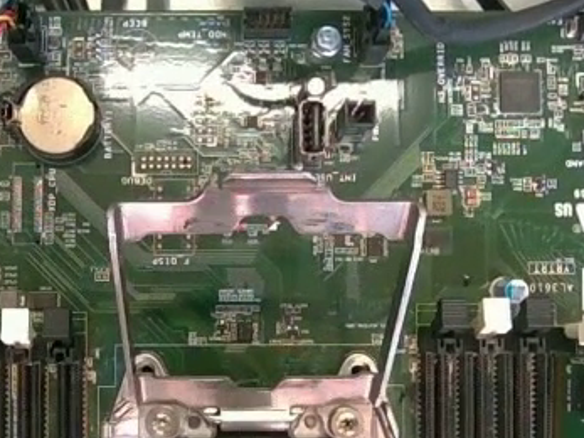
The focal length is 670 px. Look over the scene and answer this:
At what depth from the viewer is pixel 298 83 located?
18.4cm

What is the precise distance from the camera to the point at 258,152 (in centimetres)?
18.0

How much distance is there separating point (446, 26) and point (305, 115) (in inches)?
1.60

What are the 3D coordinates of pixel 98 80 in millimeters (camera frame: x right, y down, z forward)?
(-52, -37, 178)

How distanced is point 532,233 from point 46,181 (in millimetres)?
129

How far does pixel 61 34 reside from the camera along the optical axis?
17.8 centimetres

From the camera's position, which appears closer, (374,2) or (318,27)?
(374,2)

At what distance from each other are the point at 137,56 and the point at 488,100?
0.310 ft

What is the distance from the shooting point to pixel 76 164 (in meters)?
0.174

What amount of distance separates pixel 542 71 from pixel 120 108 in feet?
0.372

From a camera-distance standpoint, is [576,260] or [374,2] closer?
[374,2]

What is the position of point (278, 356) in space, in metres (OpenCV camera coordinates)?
(-0.004, 0.036, 0.173)

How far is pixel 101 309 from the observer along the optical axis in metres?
0.169

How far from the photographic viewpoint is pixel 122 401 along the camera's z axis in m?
0.163

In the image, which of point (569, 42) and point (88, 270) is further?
point (569, 42)

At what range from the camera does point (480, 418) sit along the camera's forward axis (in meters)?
0.174

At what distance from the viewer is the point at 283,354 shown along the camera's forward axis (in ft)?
0.567

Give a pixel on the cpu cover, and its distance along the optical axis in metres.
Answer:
(266, 204), 0.126 metres

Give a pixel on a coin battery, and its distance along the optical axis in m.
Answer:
[54, 115], 0.168 m
